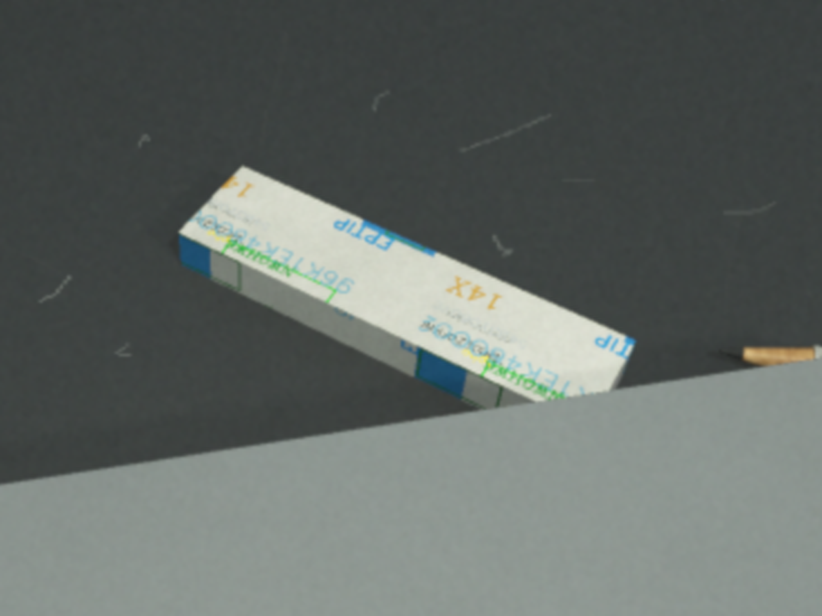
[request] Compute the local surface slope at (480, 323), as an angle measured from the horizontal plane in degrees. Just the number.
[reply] 0
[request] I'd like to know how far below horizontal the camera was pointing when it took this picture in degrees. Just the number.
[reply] 49
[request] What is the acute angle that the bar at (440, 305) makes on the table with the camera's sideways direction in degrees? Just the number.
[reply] 28
